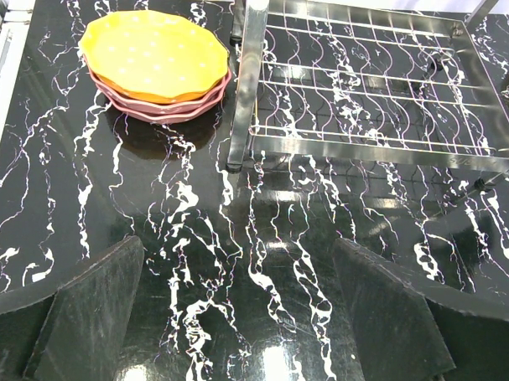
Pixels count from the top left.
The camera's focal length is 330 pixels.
Query: Are my finger tips less than 30 in off from the scalloped orange plate located at [155, 54]? (Y/N)
Result: Y
